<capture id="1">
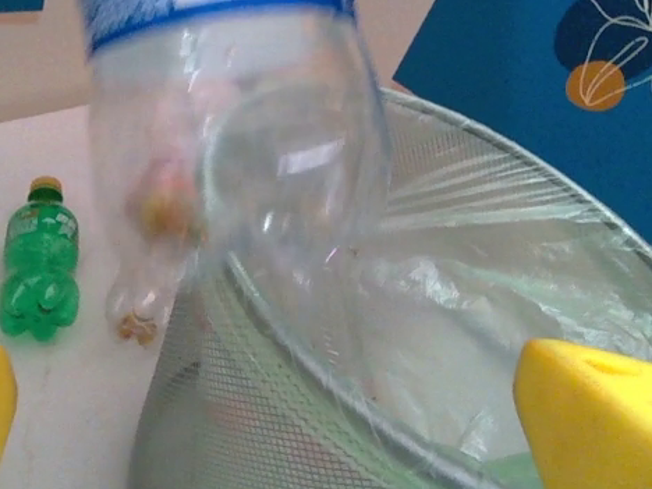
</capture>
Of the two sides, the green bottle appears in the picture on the left.
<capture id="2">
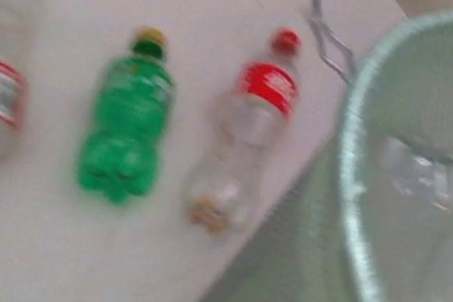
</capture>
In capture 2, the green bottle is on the left.
